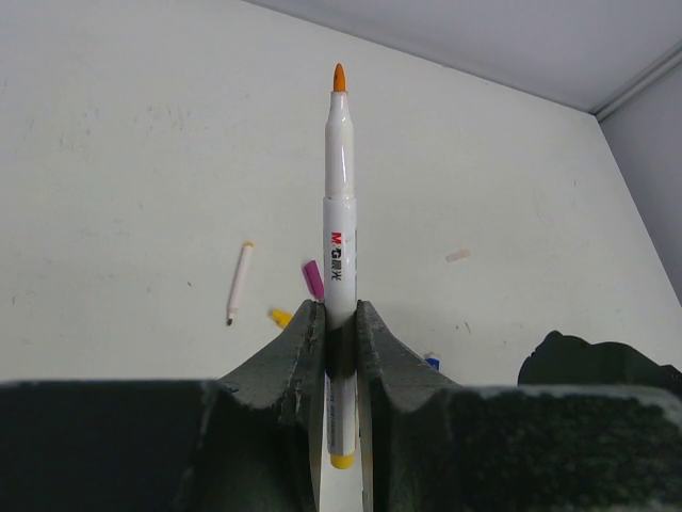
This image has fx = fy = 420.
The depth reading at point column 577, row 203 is 71.3 cm.
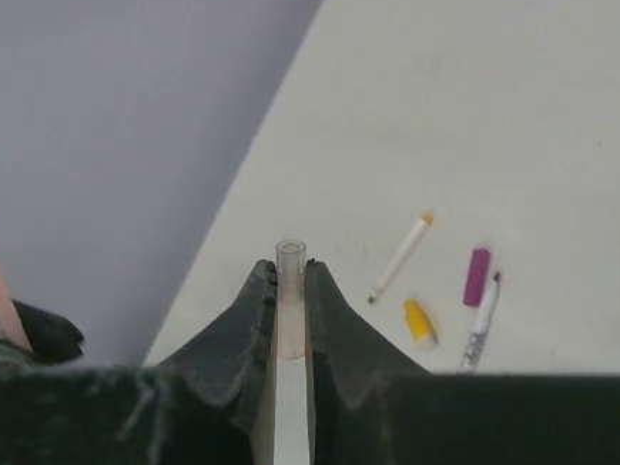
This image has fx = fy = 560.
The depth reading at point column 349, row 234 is 52.4 cm.
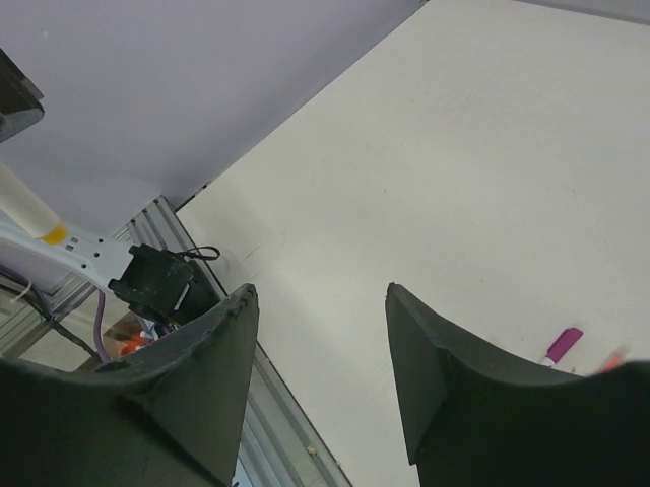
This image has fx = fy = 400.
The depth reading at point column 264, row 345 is 51.7 cm.
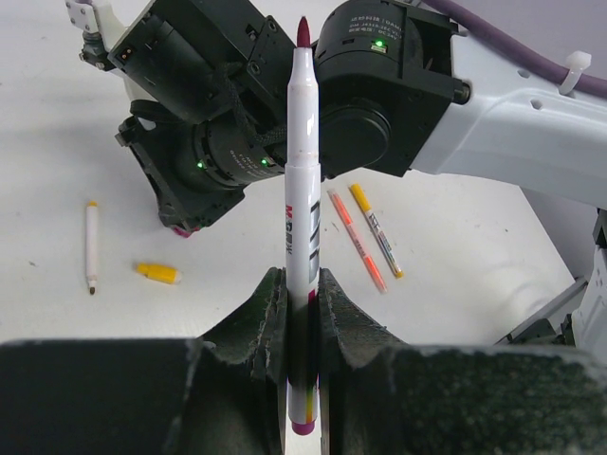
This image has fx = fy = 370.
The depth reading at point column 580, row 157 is 18.6 cm.
